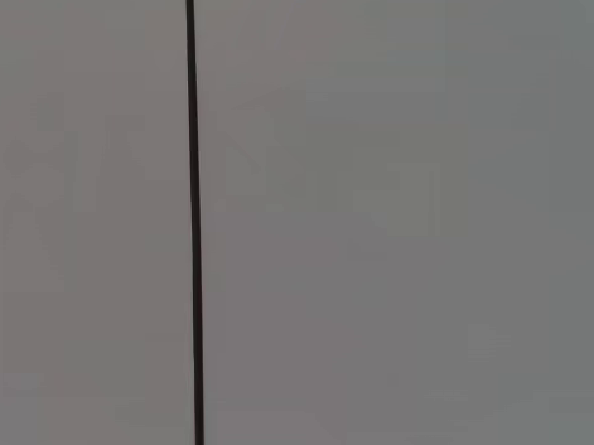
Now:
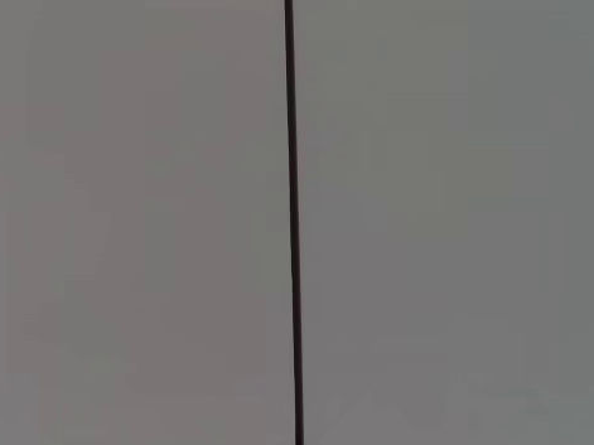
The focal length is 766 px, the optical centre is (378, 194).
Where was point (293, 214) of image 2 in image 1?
[195, 291]
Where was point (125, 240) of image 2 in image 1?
[14, 321]
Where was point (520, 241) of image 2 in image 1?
[429, 314]
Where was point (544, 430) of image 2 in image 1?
out of view
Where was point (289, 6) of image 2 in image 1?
[192, 80]
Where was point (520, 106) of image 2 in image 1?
[426, 179]
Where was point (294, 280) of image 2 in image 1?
[196, 360]
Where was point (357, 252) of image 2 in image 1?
[262, 329]
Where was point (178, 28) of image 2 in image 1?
[75, 101]
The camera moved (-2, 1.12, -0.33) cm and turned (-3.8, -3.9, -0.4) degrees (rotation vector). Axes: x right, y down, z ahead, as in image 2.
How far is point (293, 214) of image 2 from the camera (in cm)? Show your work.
Match in image 1: (195, 291)
Lens distortion: small
Corrected for the turn = (195, 291) rotated by (3.8, 3.9, 0.4) degrees = (250, 238)
Disparity in x = 250 − 293 = -43 px
Pixels from centre = 250 − 378 = -128 px
Depth = (focal length × move right − pixels from centre × move ahead) / disparity = (766 × (-2) − (-128) × (-0.33)) / (-43) = (-1532 − 42.24) / (-43) = -1574.24 / (-43) = 36.6 cm
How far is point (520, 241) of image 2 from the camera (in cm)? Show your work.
Match in image 1: (429, 314)
Lens distortion: small
Corrected for the turn = (429, 314) rotated by (3.8, 3.9, 0.4) degrees = (480, 264)
Disparity in x = 480 − 520 = -40 px
Pixels from centre = 480 − 378 = 102 px
Depth = (focal length × move right − pixels from centre × move ahead) / disparity = (766 × (-2) − 102 × (-0.33)) / (-40) = (-1532 − (-33.66)) / (-40) = -1498.34 / (-40) = 37.5 cm
